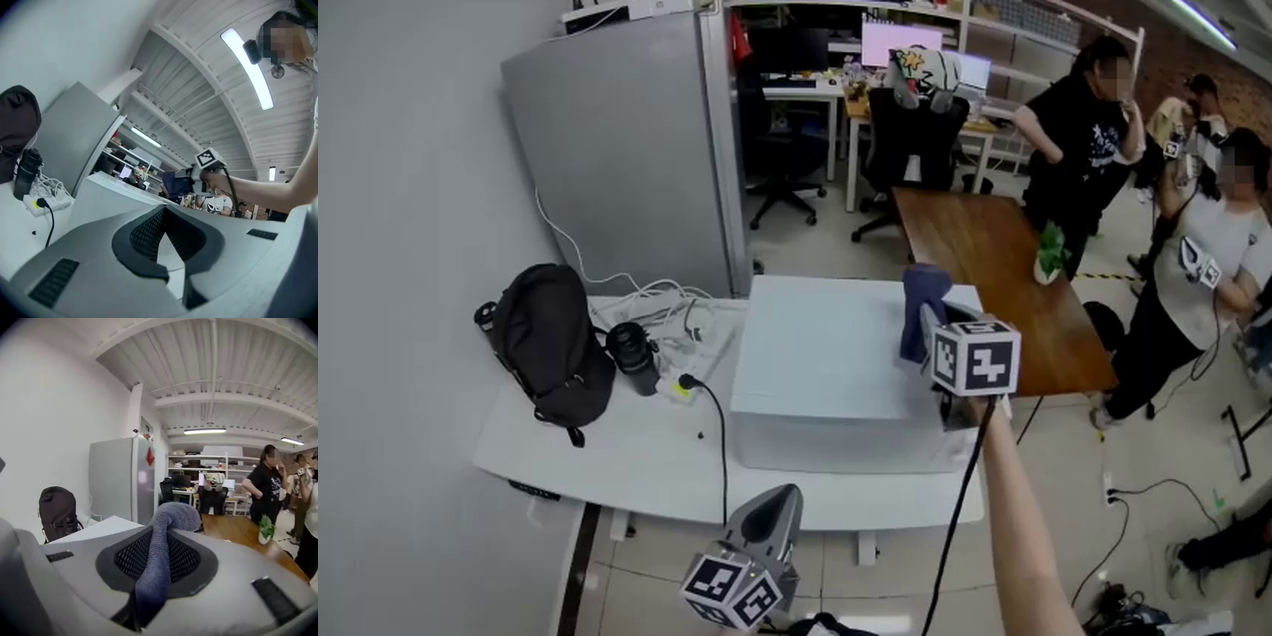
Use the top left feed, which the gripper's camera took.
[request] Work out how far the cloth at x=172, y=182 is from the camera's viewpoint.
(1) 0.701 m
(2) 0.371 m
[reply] 2
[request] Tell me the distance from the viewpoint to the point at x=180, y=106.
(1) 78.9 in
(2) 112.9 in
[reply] 1
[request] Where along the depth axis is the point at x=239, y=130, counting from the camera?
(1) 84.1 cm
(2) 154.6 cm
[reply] 2
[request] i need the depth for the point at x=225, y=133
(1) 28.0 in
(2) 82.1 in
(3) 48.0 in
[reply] 2
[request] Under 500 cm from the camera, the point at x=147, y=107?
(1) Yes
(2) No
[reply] 1
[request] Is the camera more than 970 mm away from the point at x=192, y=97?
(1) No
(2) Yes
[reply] 2
